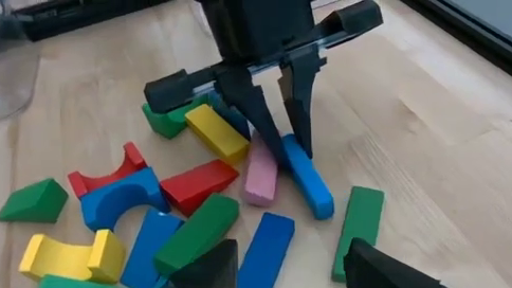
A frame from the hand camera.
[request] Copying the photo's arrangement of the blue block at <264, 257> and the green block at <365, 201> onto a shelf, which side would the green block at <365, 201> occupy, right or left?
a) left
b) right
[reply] b
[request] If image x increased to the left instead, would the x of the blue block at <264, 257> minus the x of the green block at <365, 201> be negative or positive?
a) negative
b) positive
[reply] b
